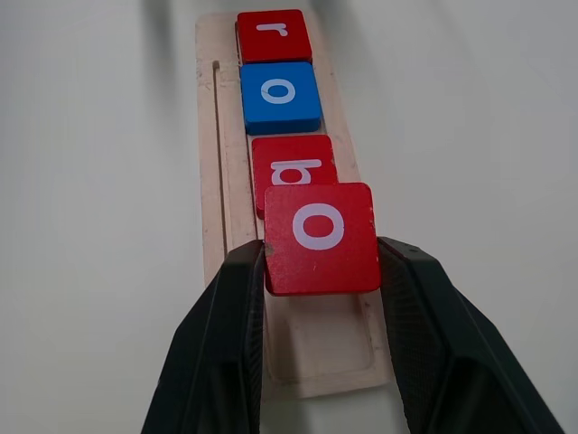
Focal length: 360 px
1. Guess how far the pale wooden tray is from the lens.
The camera is 132 mm from the pale wooden tray.
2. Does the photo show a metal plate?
no
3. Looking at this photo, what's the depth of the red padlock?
I can't see the red padlock here.
